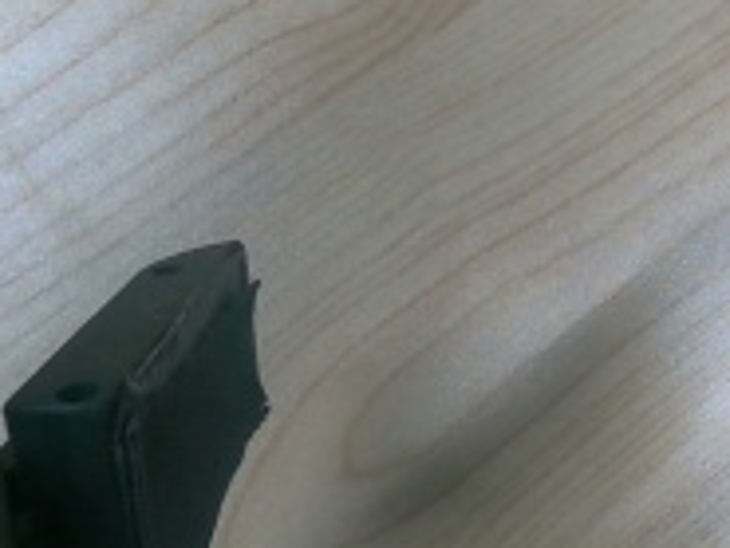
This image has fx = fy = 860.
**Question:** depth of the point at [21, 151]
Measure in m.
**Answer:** Roughly 0.136 metres.

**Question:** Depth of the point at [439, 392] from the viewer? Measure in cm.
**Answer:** Depth: 12.7 centimetres.

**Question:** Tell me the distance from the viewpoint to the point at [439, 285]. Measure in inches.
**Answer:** Around 5.1 inches.

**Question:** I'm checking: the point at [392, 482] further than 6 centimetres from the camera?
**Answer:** Yep

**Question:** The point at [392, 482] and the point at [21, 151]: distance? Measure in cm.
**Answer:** 7.4 centimetres

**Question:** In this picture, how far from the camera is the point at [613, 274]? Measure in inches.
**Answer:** Maybe 5.0 inches.

